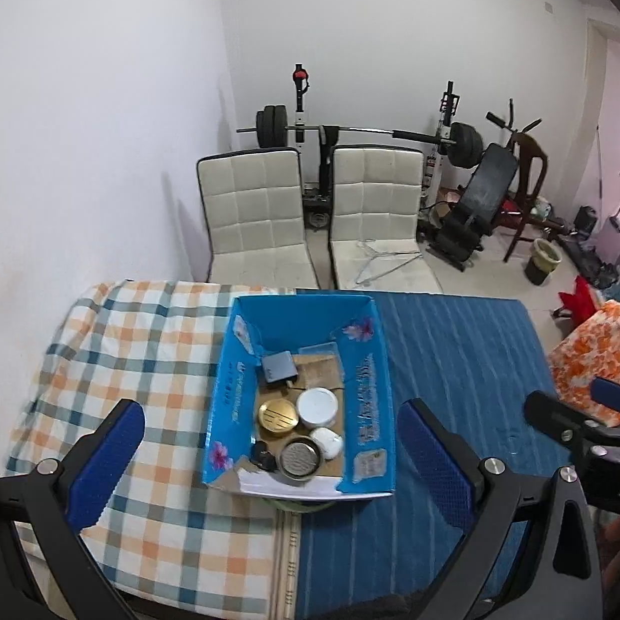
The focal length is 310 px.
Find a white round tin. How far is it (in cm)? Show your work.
Pixel: (318, 406)
Edges: (297, 412), (338, 403)
Size in pixels = sqrt((338 - 297)^2 + (412 - 403)^2) = 42 px
Physical size: about 6.9 cm
Depth = focal length * physical size / size in pixels = 310 * 6.9 / 42 = 50.9 cm
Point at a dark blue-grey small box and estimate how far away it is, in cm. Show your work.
Pixel: (279, 367)
Edges: (263, 371), (294, 364)
Size in pixels = sqrt((294 - 263)^2 + (371 - 364)^2) = 32 px
Physical size: about 5.7 cm
Depth = focal length * physical size / size in pixels = 310 * 5.7 / 32 = 55.2 cm
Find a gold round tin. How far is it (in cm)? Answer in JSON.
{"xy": [278, 416], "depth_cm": 48.3}
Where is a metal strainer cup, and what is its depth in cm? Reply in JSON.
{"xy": [299, 458], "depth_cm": 40.0}
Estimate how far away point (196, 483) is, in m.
0.444
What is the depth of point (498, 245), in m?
1.847
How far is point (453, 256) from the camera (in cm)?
168.1
